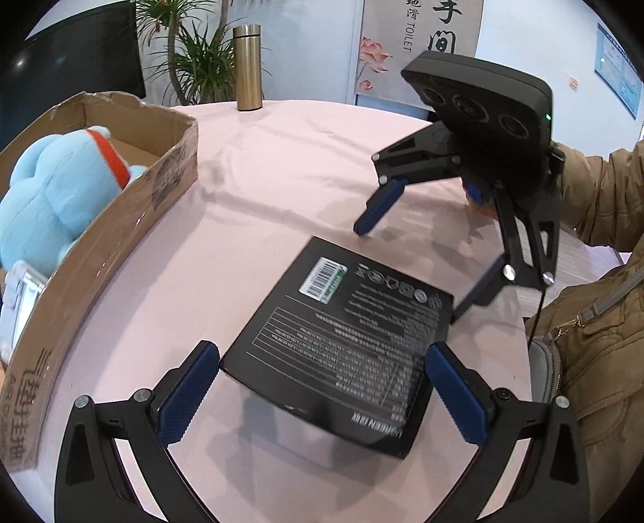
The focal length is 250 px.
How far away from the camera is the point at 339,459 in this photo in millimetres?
111

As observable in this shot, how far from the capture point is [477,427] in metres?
0.058

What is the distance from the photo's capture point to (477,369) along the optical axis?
0.148m

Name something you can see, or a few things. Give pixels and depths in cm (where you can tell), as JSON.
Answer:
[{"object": "flat black box", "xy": [342, 346]}, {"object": "gold flask", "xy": [248, 66], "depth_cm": 40.9}, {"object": "long cardboard box", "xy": [121, 241], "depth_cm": 16.7}]

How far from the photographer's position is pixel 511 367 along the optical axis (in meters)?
0.146

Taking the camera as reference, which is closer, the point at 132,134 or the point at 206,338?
the point at 206,338

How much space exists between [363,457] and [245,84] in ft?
2.161

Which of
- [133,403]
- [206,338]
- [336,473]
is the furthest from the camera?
[206,338]

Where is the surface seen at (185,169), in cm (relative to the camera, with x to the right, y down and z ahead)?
(-15.1, -10.8, 23.3)

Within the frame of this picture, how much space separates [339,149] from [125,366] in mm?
374

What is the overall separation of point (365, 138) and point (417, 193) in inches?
6.73

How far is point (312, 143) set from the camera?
35.5 centimetres

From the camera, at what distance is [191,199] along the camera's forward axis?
0.251m

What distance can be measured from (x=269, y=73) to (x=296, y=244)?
5.770 ft

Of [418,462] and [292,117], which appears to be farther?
[292,117]

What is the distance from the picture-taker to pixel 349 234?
0.227 meters

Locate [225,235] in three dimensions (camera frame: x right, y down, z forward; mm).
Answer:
(-88, -27, 218)

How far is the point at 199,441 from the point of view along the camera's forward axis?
0.358ft
